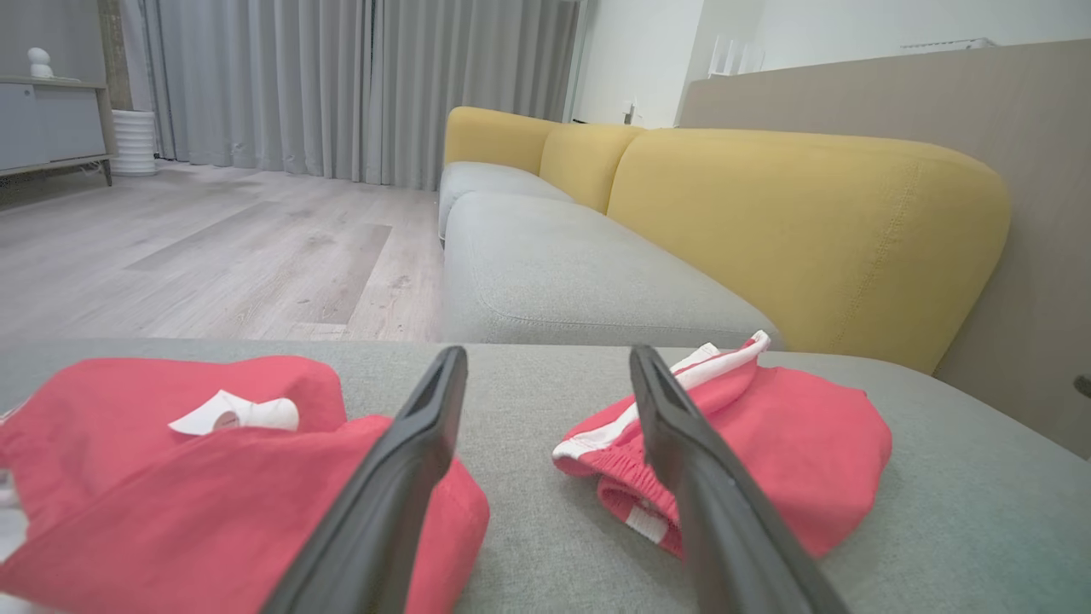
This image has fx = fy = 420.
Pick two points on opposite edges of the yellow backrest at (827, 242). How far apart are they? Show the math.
Actual span ≈ 110.0 cm
Endpoints: (608, 206), (992, 269)
Apparent span = √((992 - 608)² + (269 - 206)²) = 389 px
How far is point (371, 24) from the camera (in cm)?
287.1
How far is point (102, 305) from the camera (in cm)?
103.3
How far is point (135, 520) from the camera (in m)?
0.119
